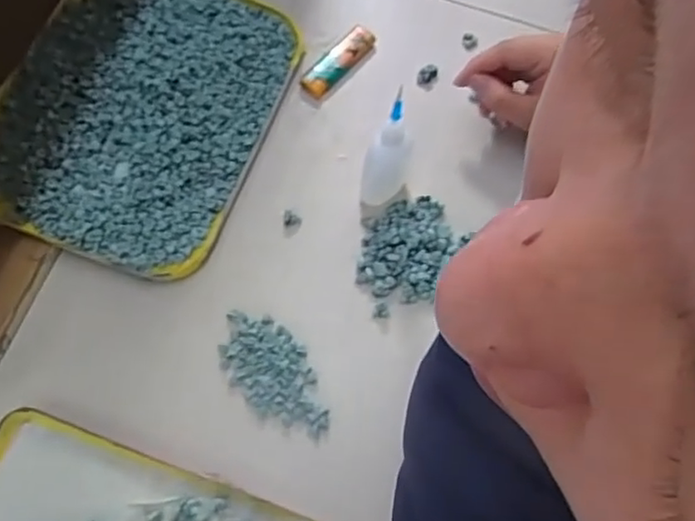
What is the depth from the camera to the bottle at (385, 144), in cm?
47.4
